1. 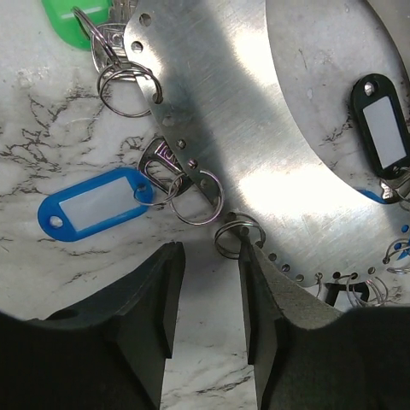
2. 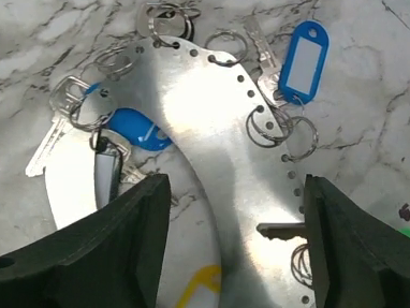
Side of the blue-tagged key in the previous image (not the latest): left.
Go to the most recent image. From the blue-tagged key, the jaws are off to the left as seen in the photo.
